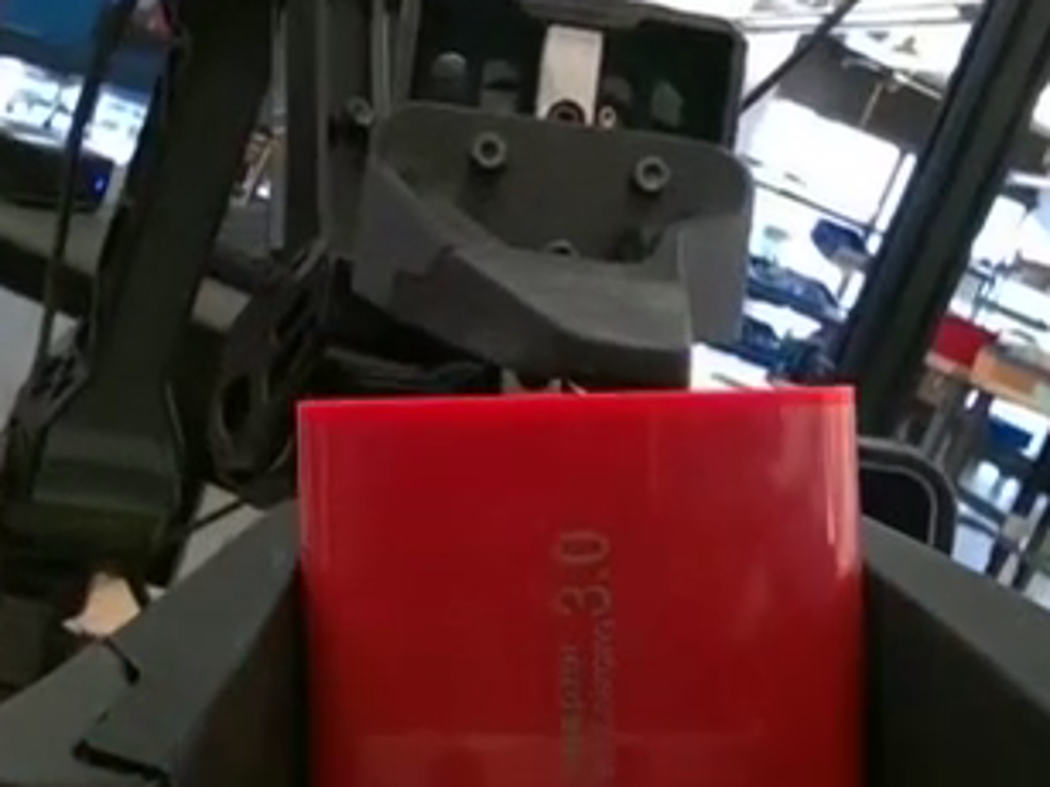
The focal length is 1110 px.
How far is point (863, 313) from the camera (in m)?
0.579
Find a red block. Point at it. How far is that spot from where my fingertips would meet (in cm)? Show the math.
Where the fingertips would meet: pixel (563, 543), depth ~ 11.0 cm
Red block: pixel (583, 665), depth ~ 8.3 cm
Ahead = object depth - fingertip depth = 8.3 - 11.0 = -2.7 cm
Right of the fingertips ~ -0.1 cm
Down from the fingertips ~ 0.5 cm
Straight-line distance = sqrt(ahead**2 + right**2 + down**2) = sqrt((-2.7)**2 + (-0.1)**2 + 0.5**2) = 2.7 cm
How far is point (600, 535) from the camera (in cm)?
8.4
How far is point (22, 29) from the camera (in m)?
0.874
